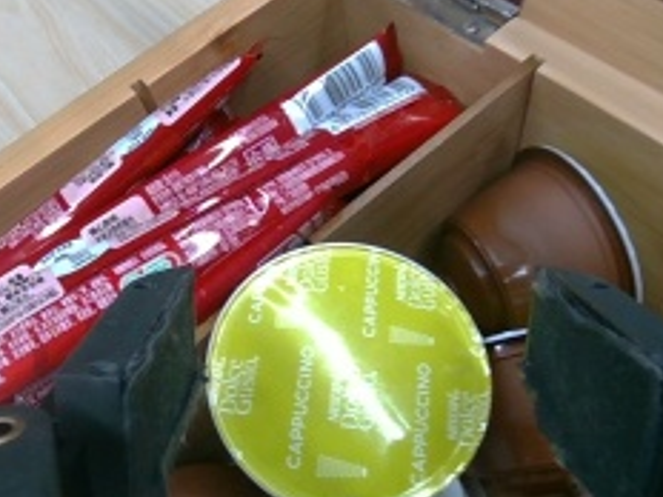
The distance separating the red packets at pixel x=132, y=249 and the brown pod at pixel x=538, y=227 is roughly 9.1 cm.
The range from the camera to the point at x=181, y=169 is 15.1 cm.
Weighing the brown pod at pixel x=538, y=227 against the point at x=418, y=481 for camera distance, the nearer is the point at x=418, y=481.
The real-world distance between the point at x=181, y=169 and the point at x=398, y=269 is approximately 6.1 cm.
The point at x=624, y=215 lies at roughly 14.8 cm from the camera.
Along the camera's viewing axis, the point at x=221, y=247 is 13.4 cm out.
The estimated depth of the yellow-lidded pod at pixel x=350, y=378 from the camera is 11.3 cm.
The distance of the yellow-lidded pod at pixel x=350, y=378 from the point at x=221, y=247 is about 4.2 cm.
